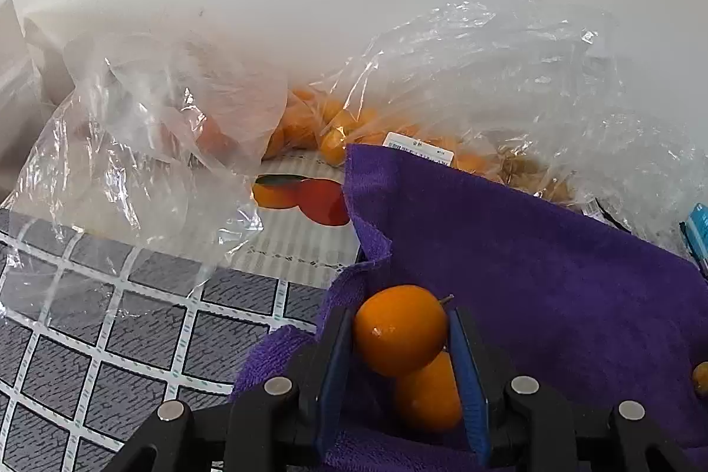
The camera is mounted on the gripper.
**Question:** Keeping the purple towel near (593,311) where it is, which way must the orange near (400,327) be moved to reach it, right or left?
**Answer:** right

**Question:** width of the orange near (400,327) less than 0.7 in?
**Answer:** no

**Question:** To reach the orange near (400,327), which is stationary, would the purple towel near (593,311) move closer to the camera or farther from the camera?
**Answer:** closer

